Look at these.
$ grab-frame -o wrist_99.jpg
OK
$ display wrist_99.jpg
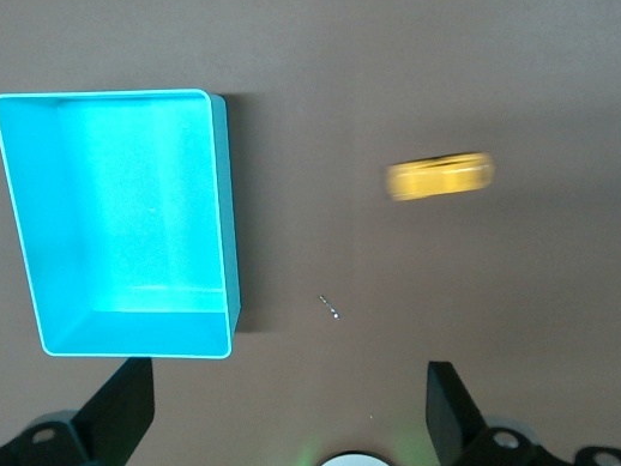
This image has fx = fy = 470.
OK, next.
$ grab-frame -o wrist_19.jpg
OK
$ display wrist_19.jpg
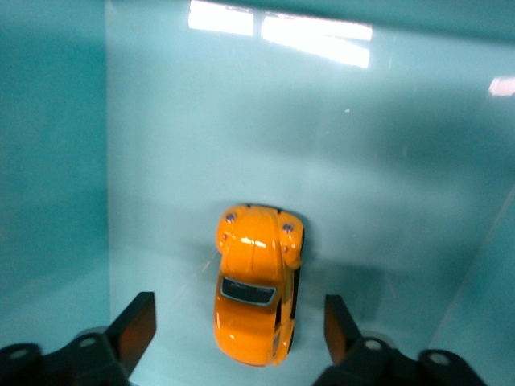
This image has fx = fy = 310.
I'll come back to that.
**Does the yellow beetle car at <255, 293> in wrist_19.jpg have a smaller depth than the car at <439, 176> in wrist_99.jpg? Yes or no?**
Yes.

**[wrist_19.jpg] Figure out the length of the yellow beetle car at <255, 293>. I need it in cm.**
8.3cm.

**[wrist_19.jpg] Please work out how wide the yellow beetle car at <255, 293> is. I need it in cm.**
4.4cm.

